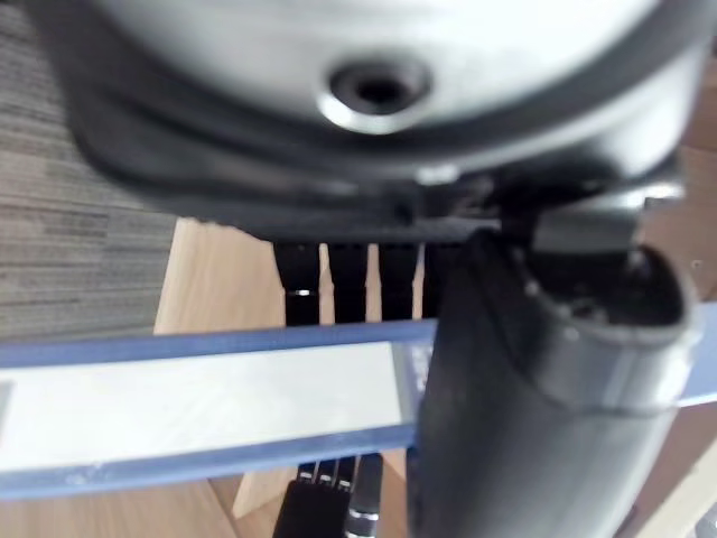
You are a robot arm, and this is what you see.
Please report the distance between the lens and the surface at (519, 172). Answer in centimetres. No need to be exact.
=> About 5 cm.
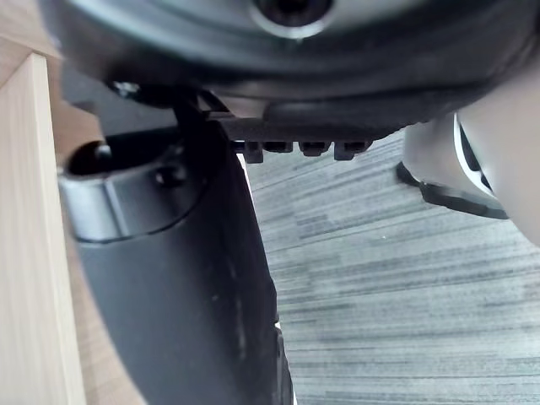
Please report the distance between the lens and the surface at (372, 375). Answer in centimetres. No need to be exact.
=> About 61 cm.
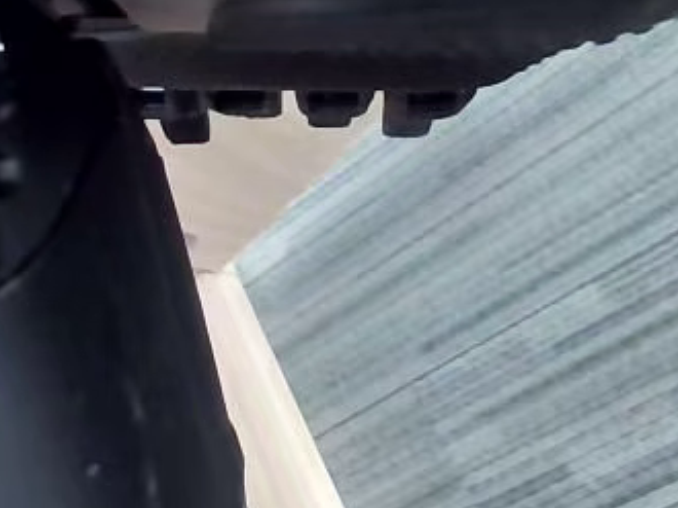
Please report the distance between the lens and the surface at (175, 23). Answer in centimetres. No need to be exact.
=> About 6 cm.
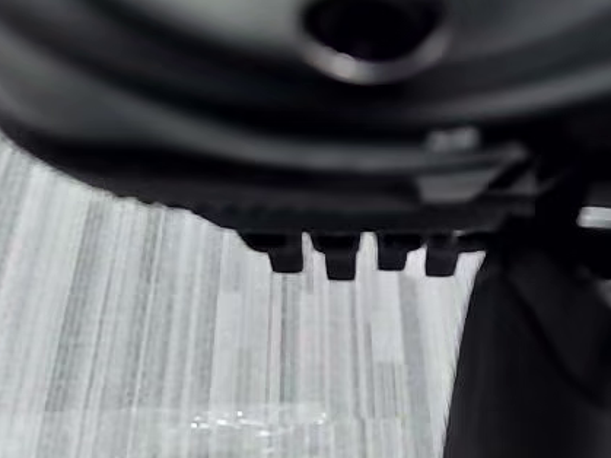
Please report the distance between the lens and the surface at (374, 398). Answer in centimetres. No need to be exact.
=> About 59 cm.
